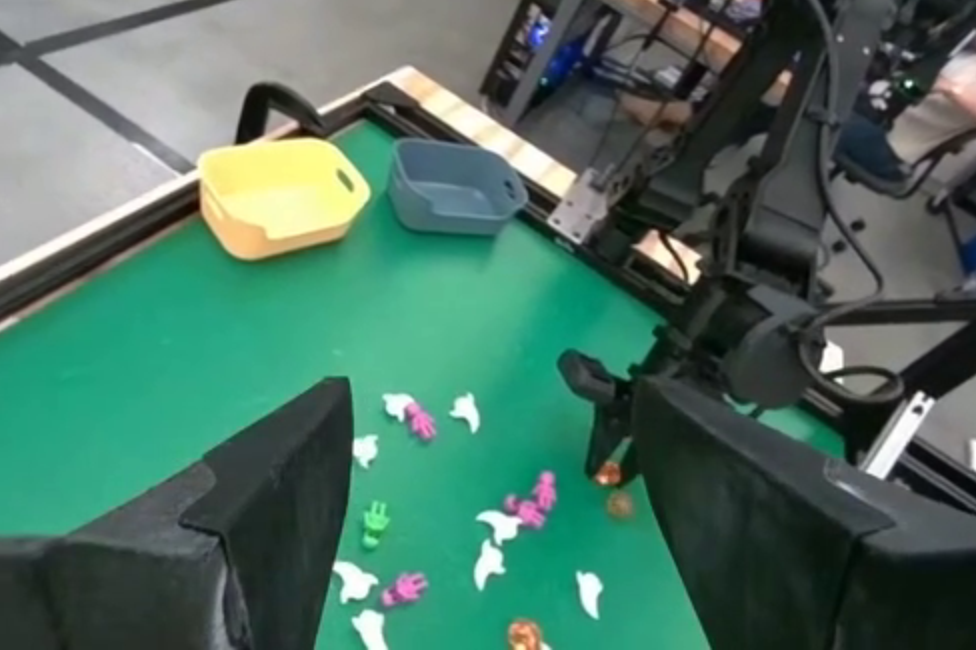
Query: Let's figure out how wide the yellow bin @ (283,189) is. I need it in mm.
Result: Around 170 millimetres, I'd say.
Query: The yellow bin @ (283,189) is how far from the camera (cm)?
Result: That's 69.4 centimetres.
